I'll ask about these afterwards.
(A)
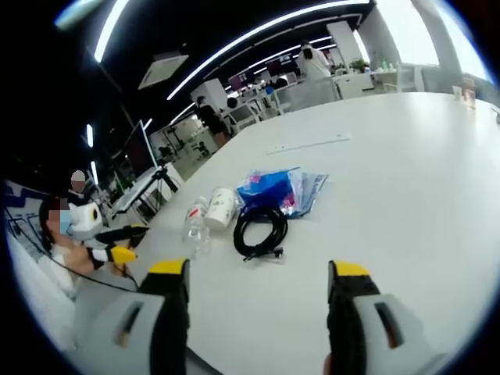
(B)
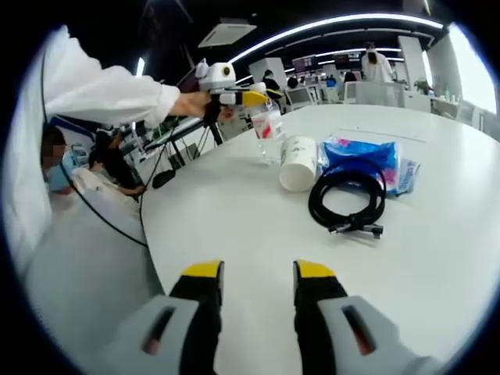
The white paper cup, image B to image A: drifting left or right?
left

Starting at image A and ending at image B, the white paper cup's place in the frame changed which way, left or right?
right

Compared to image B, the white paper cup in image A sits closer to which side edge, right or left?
left

